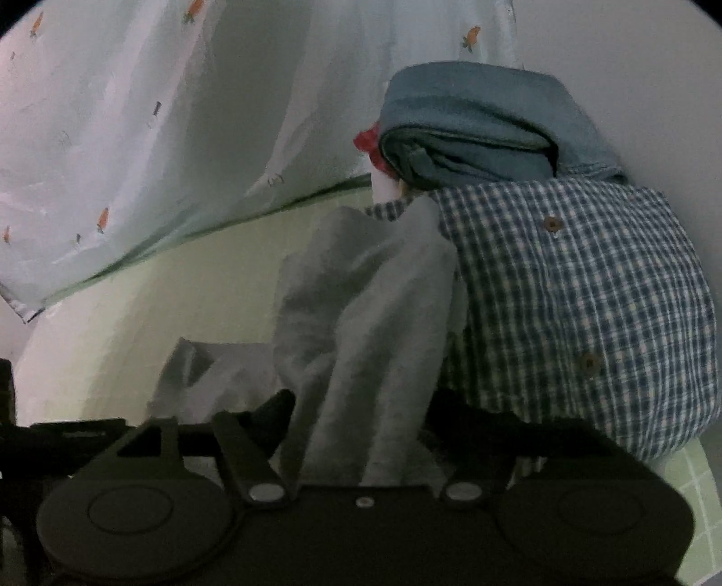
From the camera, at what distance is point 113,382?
1.182 ft

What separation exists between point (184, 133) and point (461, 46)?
0.486m

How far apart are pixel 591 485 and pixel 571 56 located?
43.8 cm

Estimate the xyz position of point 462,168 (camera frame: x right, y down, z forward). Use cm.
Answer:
(6.8, -10.3, 22.0)

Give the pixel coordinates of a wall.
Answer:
(641, 68)

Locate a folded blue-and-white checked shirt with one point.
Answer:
(564, 307)

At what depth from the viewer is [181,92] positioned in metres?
0.412

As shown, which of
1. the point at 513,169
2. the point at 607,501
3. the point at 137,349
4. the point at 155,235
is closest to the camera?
the point at 607,501

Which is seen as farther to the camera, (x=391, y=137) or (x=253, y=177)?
(x=253, y=177)

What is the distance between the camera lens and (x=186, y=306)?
1.424 feet

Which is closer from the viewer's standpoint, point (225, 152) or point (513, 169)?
point (513, 169)

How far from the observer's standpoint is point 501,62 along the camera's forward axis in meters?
0.394

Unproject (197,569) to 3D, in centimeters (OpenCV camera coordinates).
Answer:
(-2.5, 3.8, 3.3)

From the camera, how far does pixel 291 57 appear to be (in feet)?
1.311

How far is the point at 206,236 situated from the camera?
0.596m

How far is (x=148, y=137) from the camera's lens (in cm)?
45.7

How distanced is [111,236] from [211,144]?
1.111ft

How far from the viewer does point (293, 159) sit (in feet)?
1.713

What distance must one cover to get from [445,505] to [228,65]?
0.598 metres

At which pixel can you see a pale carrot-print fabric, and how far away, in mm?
(136, 135), 452 mm
